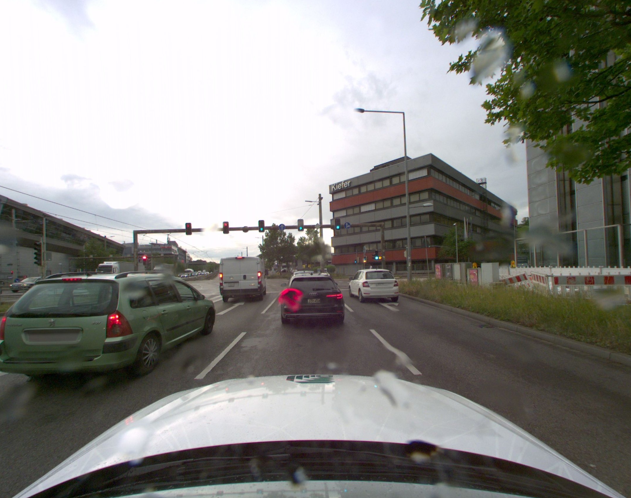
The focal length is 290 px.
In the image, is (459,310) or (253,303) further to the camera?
(253,303)

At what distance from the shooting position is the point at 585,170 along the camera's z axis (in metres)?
5.91

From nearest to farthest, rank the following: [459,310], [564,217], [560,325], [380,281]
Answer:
1. [560,325]
2. [459,310]
3. [380,281]
4. [564,217]

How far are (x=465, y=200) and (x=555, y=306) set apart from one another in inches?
2401

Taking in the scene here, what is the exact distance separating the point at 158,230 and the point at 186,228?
2.60 metres

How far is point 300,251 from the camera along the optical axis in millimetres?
48777

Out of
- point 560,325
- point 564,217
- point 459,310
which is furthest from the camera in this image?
point 564,217

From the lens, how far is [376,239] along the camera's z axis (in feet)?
187

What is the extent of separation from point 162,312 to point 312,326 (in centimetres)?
375

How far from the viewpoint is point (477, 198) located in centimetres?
6737

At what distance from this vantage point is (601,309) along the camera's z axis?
20.6 feet

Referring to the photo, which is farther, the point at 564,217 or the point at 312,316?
the point at 564,217

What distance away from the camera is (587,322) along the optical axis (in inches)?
232

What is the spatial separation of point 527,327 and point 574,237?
21.5 m

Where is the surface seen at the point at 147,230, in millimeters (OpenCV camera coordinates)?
(-14921, -1569, 24818)

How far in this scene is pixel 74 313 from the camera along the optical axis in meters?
3.53

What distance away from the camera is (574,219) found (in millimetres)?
22207

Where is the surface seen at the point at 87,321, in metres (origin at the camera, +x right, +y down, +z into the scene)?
(-2.86, 0.89, 3.42)

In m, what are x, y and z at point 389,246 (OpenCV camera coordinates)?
(13.98, -0.32, 55.31)

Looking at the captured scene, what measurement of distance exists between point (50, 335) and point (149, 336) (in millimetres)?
1133

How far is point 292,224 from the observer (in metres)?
25.4

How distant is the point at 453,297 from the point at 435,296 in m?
1.25

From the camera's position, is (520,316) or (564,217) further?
(564,217)
